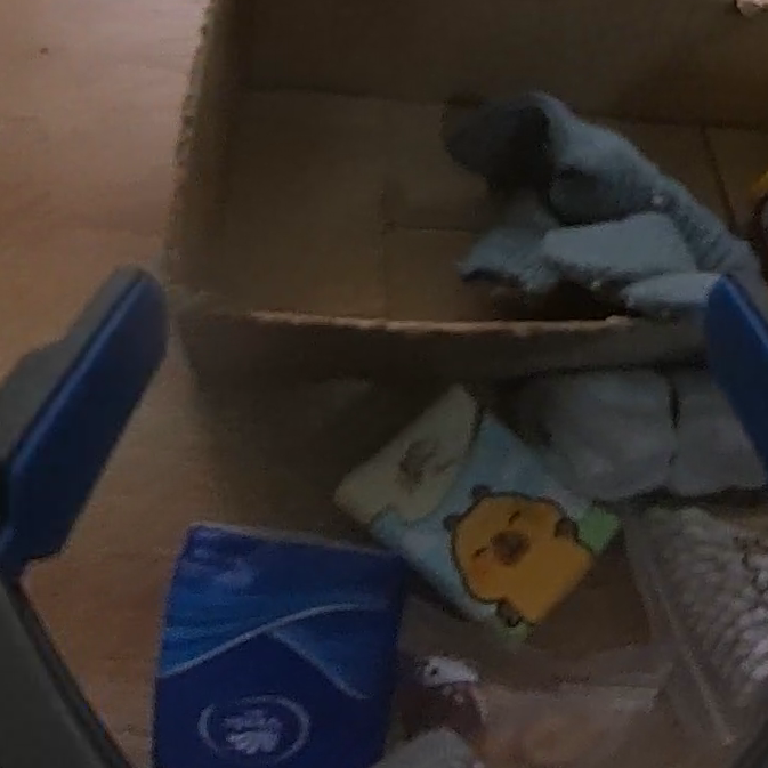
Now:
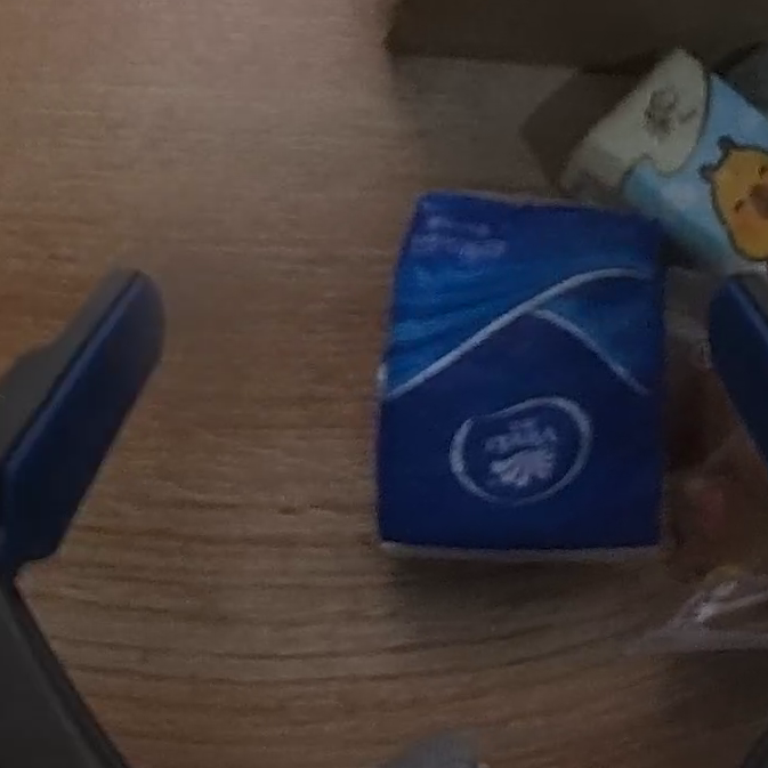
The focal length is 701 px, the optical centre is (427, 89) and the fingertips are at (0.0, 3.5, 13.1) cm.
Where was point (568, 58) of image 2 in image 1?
[362, 375]
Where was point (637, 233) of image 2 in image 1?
[375, 571]
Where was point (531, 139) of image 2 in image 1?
[315, 455]
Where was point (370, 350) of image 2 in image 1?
[155, 632]
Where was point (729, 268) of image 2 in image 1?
[461, 605]
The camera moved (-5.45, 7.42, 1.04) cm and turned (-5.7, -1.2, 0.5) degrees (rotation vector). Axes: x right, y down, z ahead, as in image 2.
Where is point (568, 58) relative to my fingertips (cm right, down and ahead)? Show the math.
Match in image 1: (362, 375)
Lens distortion: too large to triangulate
Depth by eye ≈ 19.0 cm
Right of the camera = (x - centre x) · depth / focal length = (568 - 427) · 19.0 / 701 = 3.8 cm
Down from the camera = (y - centre y) · depth / focal length = (58 - 89) · 19.0 / 701 = -0.8 cm
From the fingertips = (right, down, depth) - fingertips = (3.8, -0.8, 19.0) - (0.0, 3.5, 13.1) = (3.8, -4.3, 5.9) cm
Between the fingers? no
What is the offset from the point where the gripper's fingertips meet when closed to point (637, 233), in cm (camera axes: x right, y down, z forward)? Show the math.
Match in image 1: (375, 571)
Lens distortion: too large to triangulate
Depth by eye ≈ 14.4 cm
Right of the camera ≈ 4.5 cm
Down from the camera ≈ 3.1 cm
From the fingertips = (right, down, depth) - fingertips = (4.5, 3.1, 14.4) - (0.0, 3.5, 13.1) = (4.5, -0.4, 1.3) cm
Between the fingers? maybe
